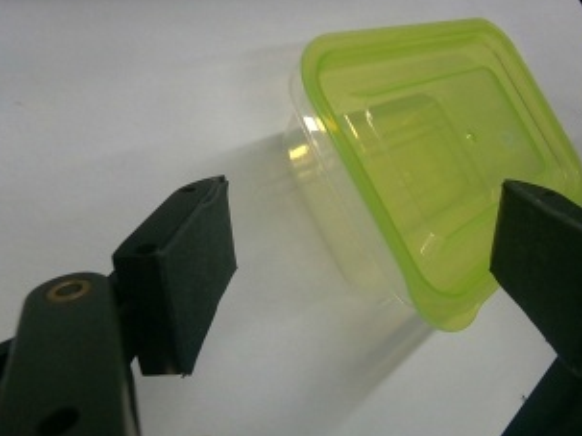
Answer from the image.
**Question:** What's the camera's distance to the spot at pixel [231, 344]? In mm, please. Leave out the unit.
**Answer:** 147

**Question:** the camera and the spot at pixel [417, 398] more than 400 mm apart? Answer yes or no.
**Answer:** No.

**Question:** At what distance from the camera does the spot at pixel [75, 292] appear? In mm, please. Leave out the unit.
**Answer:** 74

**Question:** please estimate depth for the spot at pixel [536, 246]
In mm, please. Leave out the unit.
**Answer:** 86

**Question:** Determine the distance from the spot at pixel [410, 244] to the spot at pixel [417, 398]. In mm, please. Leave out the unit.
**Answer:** 78

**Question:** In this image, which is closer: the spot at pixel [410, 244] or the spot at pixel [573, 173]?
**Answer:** spot at pixel [410, 244]

